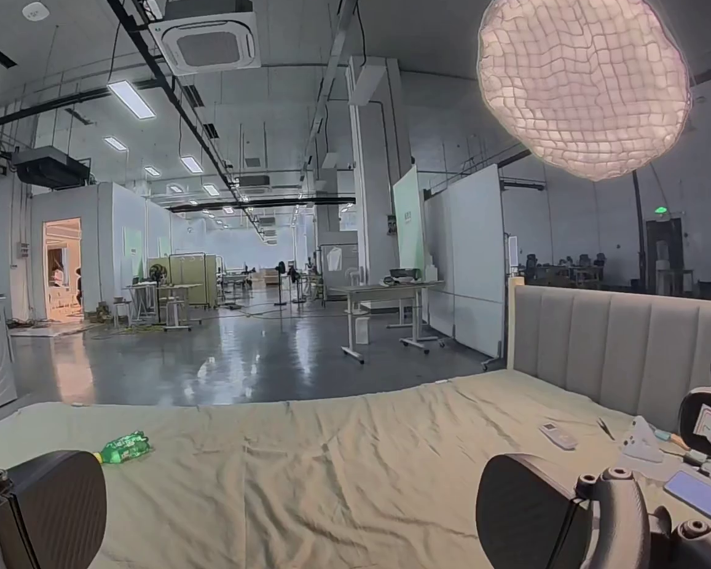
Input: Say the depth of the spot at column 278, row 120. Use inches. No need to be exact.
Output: about 294 inches
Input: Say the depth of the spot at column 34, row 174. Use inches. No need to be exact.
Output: about 180 inches
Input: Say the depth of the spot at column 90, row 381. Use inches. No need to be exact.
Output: about 101 inches
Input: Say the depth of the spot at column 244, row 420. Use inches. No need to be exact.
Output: about 40 inches
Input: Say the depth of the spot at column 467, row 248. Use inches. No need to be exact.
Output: about 142 inches
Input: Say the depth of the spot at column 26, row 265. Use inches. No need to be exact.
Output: about 200 inches
